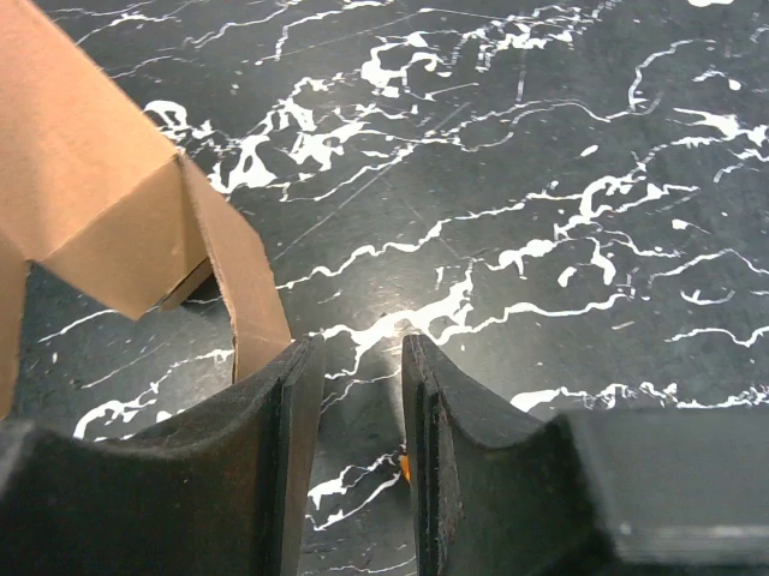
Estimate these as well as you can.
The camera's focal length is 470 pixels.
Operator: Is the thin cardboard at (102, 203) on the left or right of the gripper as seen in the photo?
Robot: left
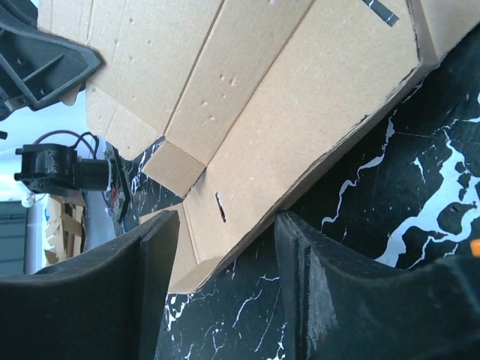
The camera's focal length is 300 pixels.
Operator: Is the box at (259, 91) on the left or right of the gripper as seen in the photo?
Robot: right
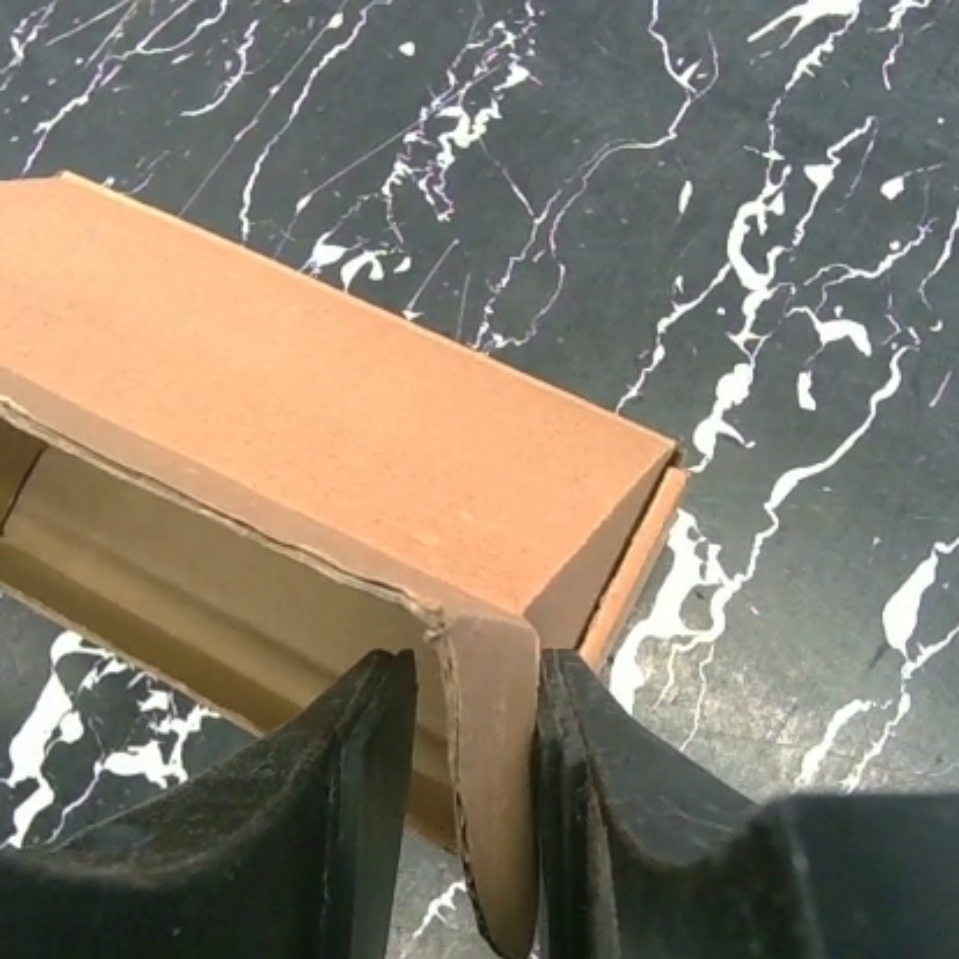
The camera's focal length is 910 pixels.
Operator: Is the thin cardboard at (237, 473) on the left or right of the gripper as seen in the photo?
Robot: left
